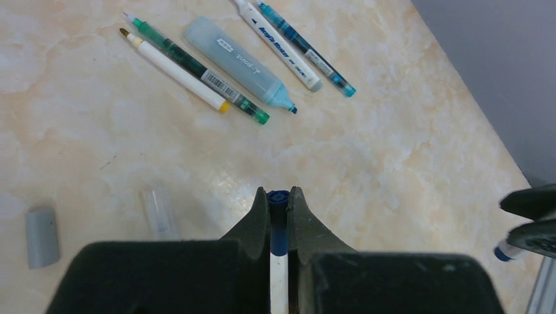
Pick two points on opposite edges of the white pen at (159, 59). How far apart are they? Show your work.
Actual span ≈ 8.9 cm
Edges: (120, 30), (227, 109)
Span in the image = sqrt((227 - 120)^2 + (109 - 30)^2) = 133 px
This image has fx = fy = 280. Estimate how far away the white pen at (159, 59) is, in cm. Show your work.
Depth = focal length * actual span / span in the image = 280 * 8.9 / 133 = 18.7 cm
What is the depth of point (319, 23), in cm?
27.4
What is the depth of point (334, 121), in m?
0.263
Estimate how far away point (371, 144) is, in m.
0.279
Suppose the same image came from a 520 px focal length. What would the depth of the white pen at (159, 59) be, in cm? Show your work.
Depth = focal length * actual span / span in the image = 520 * 8.9 / 133 = 34.8 cm
